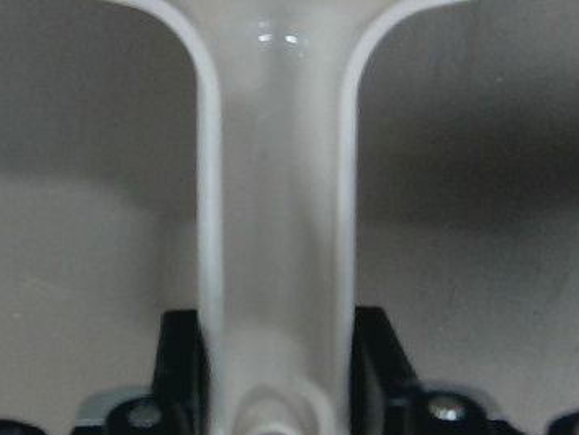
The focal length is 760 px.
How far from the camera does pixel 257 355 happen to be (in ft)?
0.518

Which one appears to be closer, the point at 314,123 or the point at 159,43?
the point at 314,123

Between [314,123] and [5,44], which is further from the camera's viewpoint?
[5,44]

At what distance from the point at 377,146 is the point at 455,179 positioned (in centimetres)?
2.5

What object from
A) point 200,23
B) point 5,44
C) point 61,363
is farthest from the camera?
point 61,363

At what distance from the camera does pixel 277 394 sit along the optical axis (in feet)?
0.523

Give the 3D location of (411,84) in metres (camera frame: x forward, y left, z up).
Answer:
(0.219, -0.034, 0.038)

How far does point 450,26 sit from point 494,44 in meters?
0.014

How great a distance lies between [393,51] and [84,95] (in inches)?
3.49

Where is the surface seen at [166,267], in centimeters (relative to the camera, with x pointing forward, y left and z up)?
(22.4, 3.7, -1.5)

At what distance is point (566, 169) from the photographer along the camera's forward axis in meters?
0.230

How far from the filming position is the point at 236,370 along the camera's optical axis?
0.512 feet

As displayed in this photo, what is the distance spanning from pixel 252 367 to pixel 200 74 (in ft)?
0.200

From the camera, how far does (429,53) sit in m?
0.218

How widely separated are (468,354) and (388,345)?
0.357 ft

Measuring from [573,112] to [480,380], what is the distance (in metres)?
0.085

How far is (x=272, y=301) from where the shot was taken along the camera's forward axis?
0.158 metres

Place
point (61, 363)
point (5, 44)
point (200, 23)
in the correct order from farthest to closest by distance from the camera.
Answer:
point (61, 363)
point (5, 44)
point (200, 23)

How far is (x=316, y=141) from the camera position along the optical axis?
6.00 inches

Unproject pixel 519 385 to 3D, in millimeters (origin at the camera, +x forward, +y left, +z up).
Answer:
(245, -71, -52)

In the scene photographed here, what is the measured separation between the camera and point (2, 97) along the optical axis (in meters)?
0.208

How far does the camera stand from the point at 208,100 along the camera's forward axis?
14.6 centimetres
